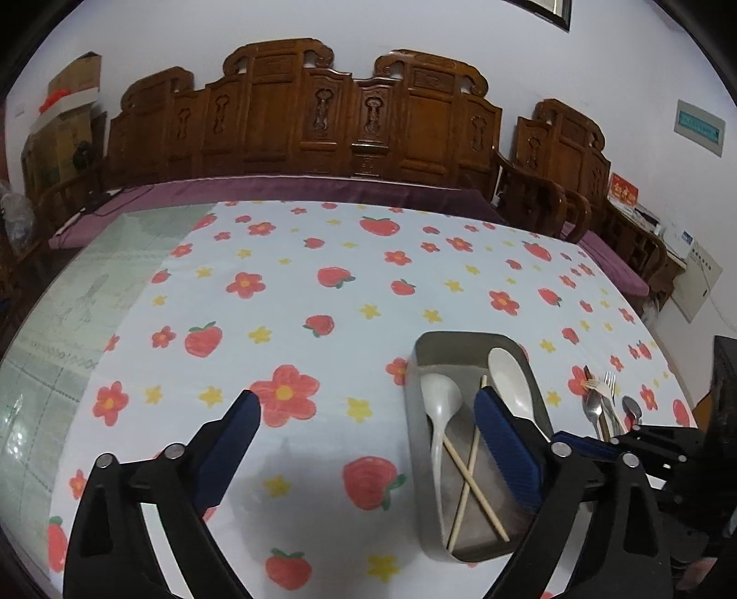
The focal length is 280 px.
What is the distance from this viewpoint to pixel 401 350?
1.048 feet

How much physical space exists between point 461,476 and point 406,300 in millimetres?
237

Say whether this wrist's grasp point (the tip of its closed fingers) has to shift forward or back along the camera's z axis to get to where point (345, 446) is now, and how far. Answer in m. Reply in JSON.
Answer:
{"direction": "forward", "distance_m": 0.100}

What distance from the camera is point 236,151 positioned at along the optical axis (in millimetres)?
1036

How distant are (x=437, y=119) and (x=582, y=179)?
898 millimetres

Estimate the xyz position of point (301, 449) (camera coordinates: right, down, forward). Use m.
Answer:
(-0.058, 0.119, 0.222)

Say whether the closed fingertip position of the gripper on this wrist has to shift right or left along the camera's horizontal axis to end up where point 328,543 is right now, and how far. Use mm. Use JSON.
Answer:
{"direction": "left", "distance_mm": 30}

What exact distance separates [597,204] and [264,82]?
186.3 cm

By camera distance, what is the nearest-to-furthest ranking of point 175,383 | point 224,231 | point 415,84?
point 175,383 → point 224,231 → point 415,84

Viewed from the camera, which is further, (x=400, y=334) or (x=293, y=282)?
(x=293, y=282)

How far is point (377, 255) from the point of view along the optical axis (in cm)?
45.9

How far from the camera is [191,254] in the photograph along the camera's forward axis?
0.41 m

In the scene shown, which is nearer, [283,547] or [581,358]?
[283,547]

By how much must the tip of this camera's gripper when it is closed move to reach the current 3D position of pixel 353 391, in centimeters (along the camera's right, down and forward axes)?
(-1.5, 4.2, 14.3)

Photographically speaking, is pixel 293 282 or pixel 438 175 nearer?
pixel 293 282

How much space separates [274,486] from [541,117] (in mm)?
1663

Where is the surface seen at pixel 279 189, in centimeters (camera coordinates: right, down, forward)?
(-32.7, -45.9, 94.4)

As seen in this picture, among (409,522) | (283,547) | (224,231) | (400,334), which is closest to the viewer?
(283,547)

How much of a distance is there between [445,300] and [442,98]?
3.664ft

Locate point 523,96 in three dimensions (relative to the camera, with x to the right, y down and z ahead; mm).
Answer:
(764, -1072, 928)

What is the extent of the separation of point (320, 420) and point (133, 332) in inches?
10.96

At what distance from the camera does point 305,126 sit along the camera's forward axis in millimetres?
1014

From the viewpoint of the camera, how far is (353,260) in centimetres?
44.0

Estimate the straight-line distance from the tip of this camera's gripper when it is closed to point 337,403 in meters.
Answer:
0.14

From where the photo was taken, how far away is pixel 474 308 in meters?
0.39

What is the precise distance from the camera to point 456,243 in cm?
53.1

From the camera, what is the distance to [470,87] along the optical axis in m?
0.93
